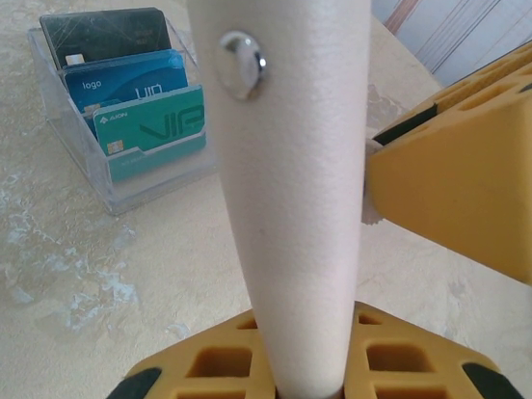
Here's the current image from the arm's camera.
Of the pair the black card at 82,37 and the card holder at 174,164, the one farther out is the card holder.
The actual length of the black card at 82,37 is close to 86 mm.
